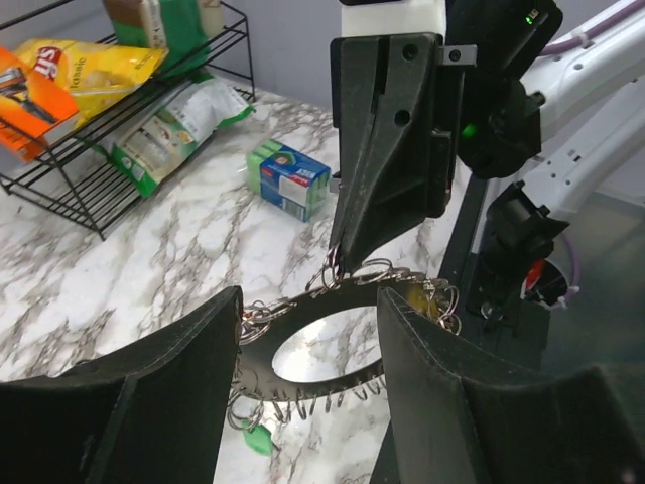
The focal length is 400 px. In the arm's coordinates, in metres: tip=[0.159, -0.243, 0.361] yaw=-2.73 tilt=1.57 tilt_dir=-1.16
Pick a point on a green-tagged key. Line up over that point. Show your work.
Green-tagged key: at (258, 439)
Where the gripper would land: (297, 473)
Gap right in the picture ~ -0.043 m
Gap up in the picture ~ 0.033 m
Picture right, in the arm's axes = (cos(yaw), sin(yaw)) = (cos(-2.73), sin(-2.73)) = (-0.916, -0.400)
Picture up, in the arm's axes = (-sin(yaw), cos(yaw)) = (0.400, -0.916)
Move = gap right * picture right + gap up * picture up = -0.043 * (-0.916, -0.400) + 0.033 * (0.400, -0.916) = (0.053, -0.013) m
New position = tip + move = (0.159, -0.243) + (0.053, -0.013) = (0.212, -0.256) m
Distance to move = sqrt(0.053**2 + (-0.013)**2) = 0.055 m
Lined up already (within 0.02 m)? 0.055 >= 0.02, so no
